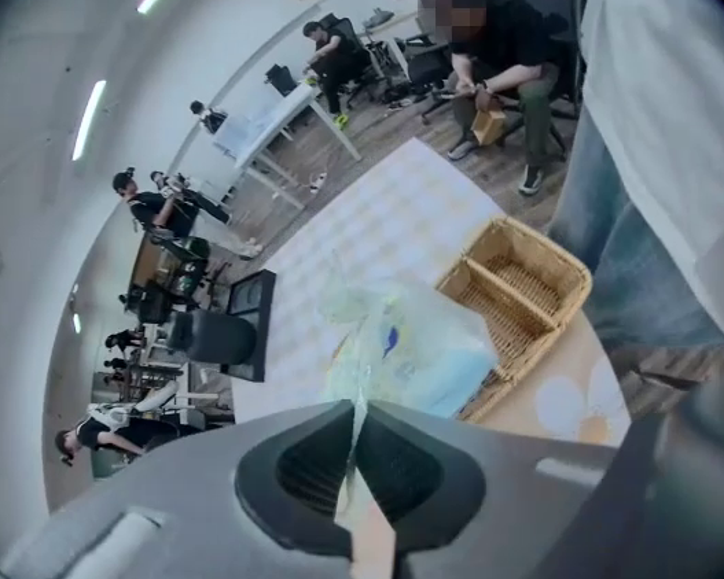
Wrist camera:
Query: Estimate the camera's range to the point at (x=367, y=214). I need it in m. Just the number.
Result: 0.449
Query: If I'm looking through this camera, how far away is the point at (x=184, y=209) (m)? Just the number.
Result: 1.568
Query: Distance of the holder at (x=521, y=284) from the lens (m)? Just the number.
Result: 0.242
